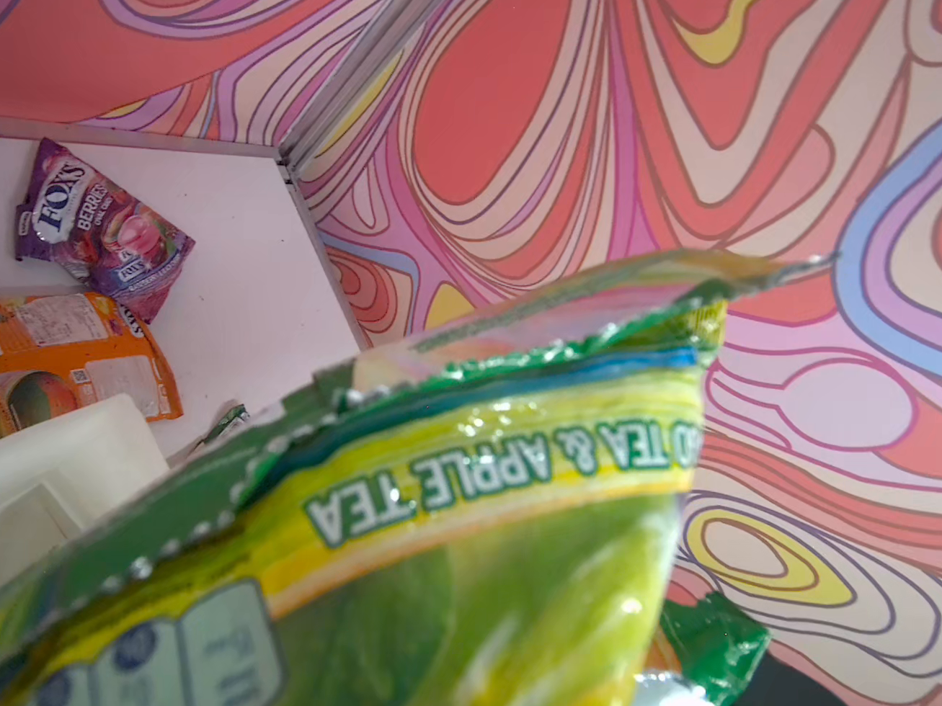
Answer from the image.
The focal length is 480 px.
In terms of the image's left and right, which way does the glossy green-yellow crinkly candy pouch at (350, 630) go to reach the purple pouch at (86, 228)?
left
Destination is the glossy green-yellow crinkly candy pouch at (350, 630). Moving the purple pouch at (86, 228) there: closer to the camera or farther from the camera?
closer
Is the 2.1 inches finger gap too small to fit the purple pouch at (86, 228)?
yes
